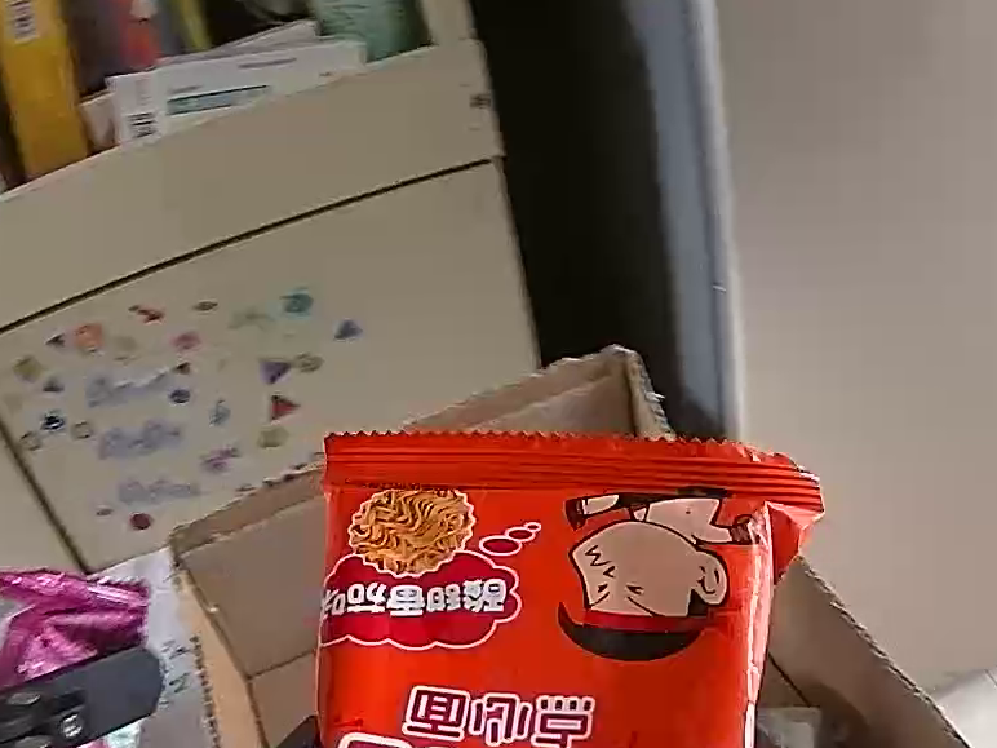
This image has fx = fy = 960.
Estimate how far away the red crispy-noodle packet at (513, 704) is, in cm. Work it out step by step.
True size ≈ 6.0 cm
Edges: (318, 683), (756, 732)
Size in the image = √((756 − 318)² + (732 − 683)²) = 441 px
Distance = focal length × true size ÷ size in the image = 960 × 6.0 ÷ 441 = 13.1 cm
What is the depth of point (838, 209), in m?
0.37
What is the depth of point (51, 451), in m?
0.43
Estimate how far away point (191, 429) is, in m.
0.45
